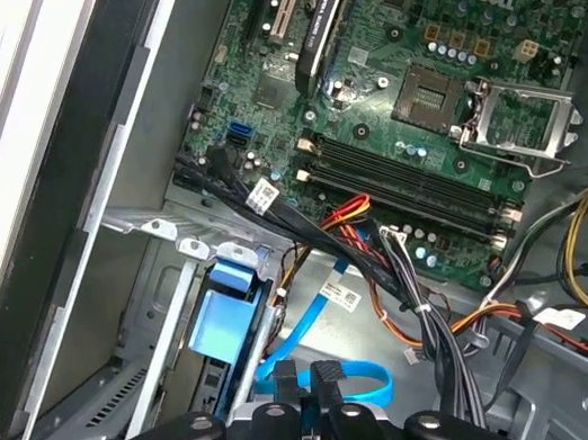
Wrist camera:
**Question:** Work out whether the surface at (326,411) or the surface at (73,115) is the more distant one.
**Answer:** The surface at (73,115)

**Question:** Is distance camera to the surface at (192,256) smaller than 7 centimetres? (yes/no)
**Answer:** No

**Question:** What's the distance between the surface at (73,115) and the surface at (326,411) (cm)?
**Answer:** About 14 centimetres

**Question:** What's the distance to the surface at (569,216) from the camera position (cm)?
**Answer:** About 33 centimetres

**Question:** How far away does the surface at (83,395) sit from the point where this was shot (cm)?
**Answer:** About 26 centimetres

